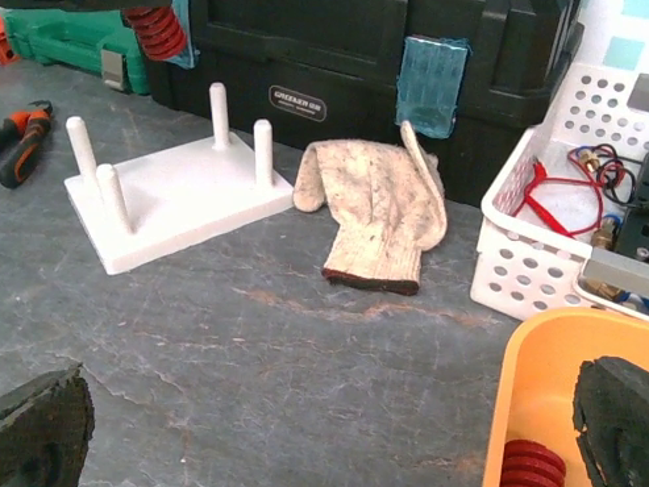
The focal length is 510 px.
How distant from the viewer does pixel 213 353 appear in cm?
31.5

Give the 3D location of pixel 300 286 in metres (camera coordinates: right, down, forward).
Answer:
(-0.017, 0.029, 0.359)

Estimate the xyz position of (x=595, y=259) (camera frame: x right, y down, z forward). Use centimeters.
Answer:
(14.3, 0.9, 27.1)

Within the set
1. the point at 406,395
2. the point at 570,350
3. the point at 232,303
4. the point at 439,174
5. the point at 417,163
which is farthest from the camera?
the point at 439,174

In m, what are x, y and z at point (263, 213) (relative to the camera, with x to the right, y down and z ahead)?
(-0.049, -0.024, 0.410)

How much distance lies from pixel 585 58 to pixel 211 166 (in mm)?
384

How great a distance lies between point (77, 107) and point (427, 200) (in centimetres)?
40.0

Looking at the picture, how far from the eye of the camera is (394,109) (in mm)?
402

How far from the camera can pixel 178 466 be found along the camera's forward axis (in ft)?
0.862

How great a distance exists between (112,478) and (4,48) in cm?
60.7

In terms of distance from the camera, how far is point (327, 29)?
0.393 m

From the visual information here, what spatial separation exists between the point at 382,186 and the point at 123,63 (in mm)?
351

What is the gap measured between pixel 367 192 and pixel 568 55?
20.6 cm

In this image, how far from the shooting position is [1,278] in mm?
353

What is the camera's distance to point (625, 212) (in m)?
0.394

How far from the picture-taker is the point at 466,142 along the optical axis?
39.5cm

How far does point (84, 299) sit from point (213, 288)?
0.282 feet

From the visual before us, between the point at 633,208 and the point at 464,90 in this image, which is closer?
the point at 464,90

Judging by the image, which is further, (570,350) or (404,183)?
(404,183)

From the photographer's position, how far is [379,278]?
349 mm

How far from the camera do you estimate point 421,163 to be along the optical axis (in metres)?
0.375

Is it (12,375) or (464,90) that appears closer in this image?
(12,375)

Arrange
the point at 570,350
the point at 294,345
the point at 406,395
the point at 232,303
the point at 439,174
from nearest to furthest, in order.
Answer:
1. the point at 570,350
2. the point at 406,395
3. the point at 294,345
4. the point at 232,303
5. the point at 439,174
